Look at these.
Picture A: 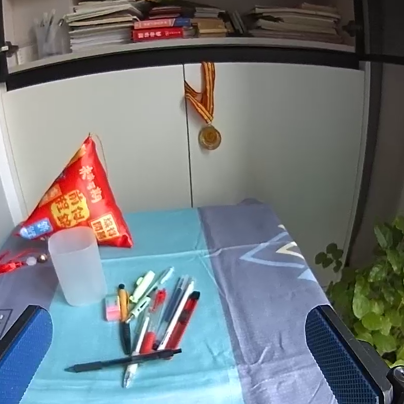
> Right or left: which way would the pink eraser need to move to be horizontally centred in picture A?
right
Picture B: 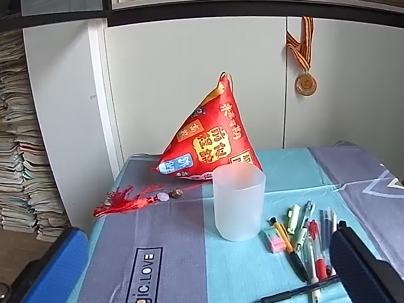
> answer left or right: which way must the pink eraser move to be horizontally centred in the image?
left
